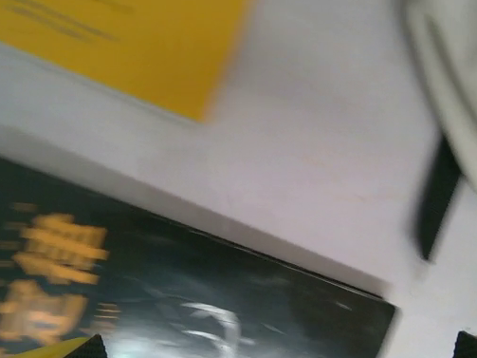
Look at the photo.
(1) To push the black book at (x=187, y=341) toward the gripper, which side of it should your hand go on, right or left, as seen from the camera?
Solution: Left
(2) Gust hitting the yellow book at (x=130, y=37) on its outward-facing side: would it move right or left in the photo?
Solution: Right
(3) If every pixel's x were replaced by width minus x, which side would the yellow book at (x=130, y=37) land on, left or right?
Solution: Right
